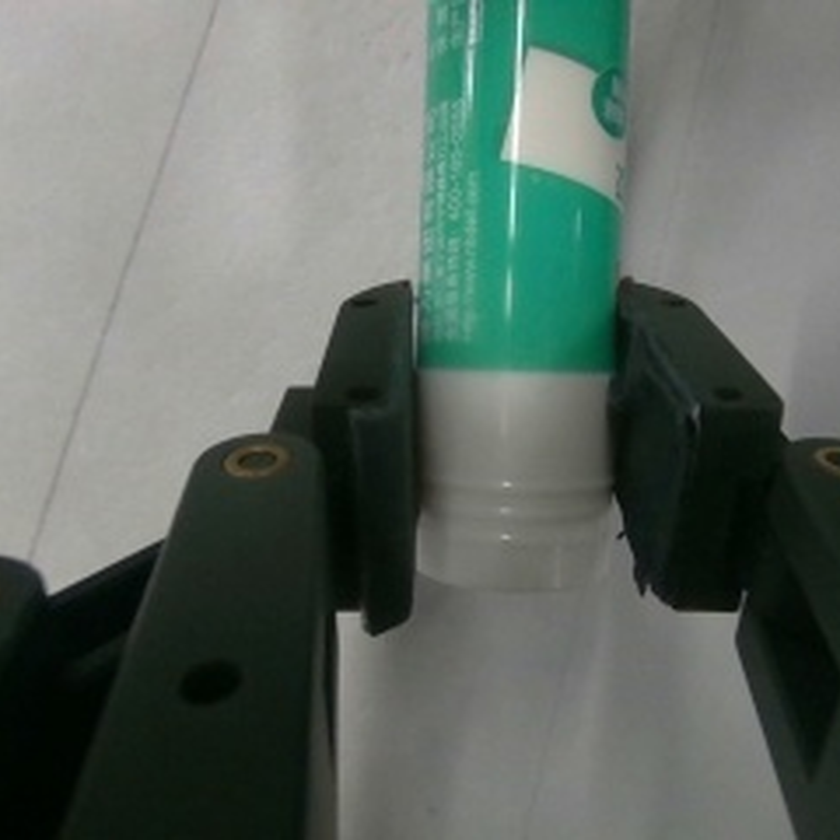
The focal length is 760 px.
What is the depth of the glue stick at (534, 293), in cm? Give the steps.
Actual size ≈ 2.1 cm
Opposite edges: (420, 290), (612, 296)
Size in pixels = √((612 − 420)² + (296 − 290)²) = 192 px
Distance = focal length × actual size / size in pixels = 760 × 2.1 / 192 = 8.3 cm
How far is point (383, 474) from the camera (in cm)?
7.2
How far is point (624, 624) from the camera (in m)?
0.131
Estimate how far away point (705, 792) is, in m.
0.128
